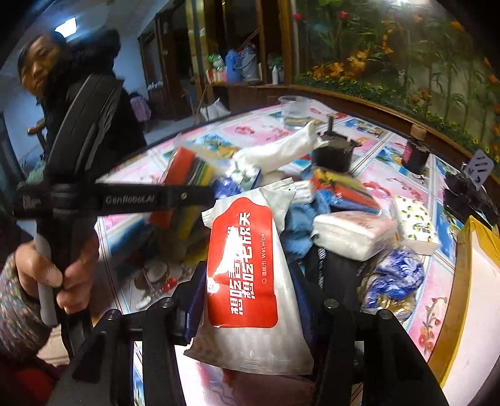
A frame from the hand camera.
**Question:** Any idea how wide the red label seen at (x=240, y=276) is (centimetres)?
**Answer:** 3.7 cm

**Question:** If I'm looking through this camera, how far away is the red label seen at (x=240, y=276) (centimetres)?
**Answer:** 9.9 cm

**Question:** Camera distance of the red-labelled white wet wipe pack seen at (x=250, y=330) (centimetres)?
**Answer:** 8.5 cm

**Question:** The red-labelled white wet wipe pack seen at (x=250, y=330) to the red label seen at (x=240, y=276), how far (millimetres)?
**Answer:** 30 mm

